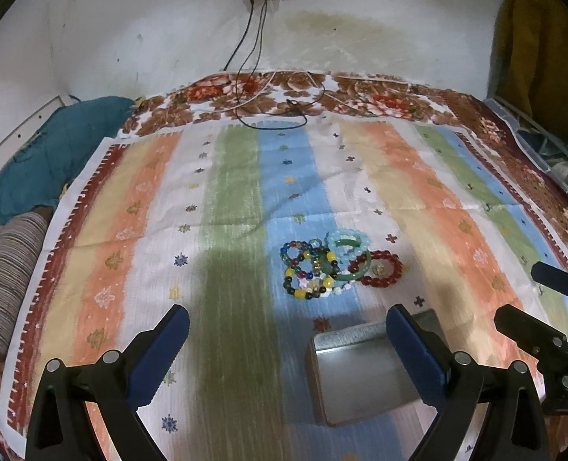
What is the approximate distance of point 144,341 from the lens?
7.5 centimetres

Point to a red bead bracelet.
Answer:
[382, 271]

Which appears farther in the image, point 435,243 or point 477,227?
point 477,227

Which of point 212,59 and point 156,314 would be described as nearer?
point 156,314

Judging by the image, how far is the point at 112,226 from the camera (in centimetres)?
38.7

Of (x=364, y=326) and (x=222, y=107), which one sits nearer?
(x=364, y=326)

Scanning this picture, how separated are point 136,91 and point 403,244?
1.095m

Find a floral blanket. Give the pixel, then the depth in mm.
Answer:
(382, 94), 767 mm

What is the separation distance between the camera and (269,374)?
9.20 inches

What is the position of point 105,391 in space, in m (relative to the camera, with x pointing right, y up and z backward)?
(-0.055, -0.048, -0.046)

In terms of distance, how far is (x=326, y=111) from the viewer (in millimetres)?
685

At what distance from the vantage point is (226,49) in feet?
2.356

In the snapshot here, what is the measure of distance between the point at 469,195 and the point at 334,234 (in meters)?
0.393

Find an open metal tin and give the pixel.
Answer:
(362,378)

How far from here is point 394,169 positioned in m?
0.498

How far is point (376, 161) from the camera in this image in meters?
0.515

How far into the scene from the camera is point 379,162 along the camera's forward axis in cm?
51.5

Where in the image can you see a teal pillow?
(47,165)

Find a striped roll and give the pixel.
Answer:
[4, 280]

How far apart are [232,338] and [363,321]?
16.3 centimetres

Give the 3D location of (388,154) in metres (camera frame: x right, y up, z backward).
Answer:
(0.259, 0.191, -0.544)

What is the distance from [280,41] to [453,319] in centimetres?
99.5

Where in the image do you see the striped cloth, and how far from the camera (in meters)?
[158, 200], 0.433 meters
